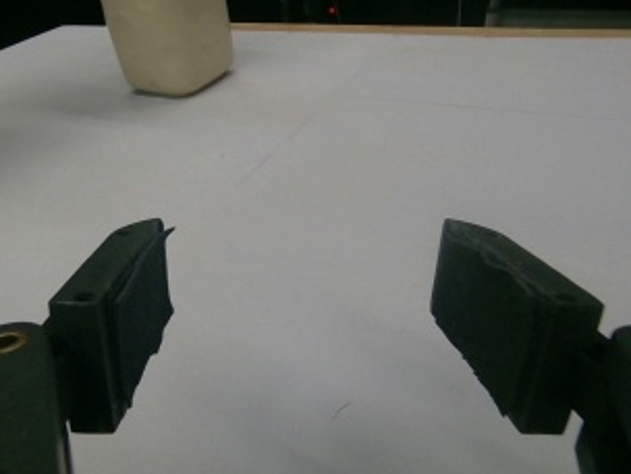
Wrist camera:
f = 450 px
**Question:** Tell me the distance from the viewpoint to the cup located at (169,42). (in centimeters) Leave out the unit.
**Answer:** 33.3

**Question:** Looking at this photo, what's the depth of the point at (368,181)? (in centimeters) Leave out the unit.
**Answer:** 24.8

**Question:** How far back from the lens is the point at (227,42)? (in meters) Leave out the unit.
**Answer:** 0.380

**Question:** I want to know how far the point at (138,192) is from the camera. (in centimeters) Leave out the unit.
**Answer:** 25.6

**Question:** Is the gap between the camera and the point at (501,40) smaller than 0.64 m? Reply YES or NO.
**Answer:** YES.

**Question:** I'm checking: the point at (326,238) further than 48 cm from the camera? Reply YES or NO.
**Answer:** NO.

